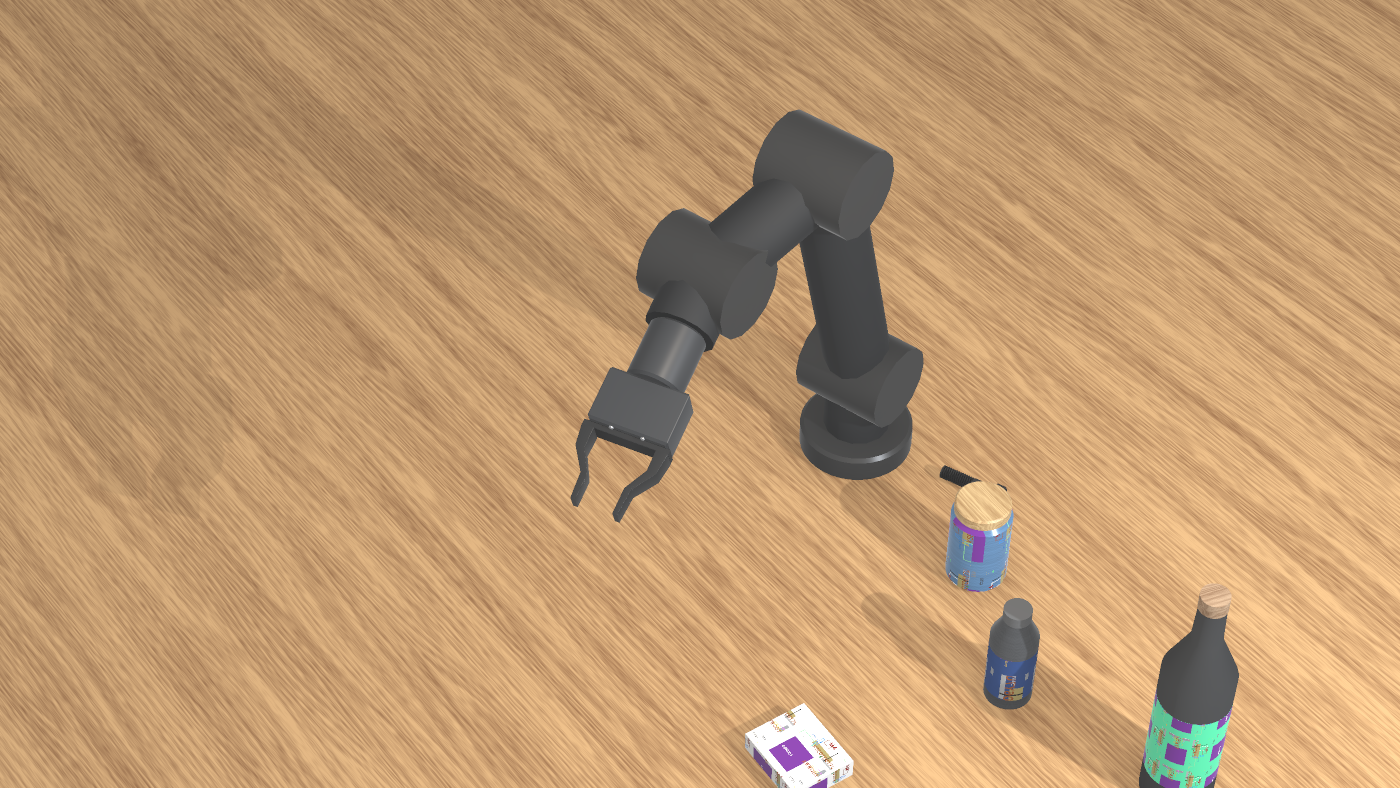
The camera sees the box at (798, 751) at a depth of 2.87 m.
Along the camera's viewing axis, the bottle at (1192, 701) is 2.71 m out.
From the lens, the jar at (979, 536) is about 2.98 m away.
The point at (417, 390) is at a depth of 3.26 m.
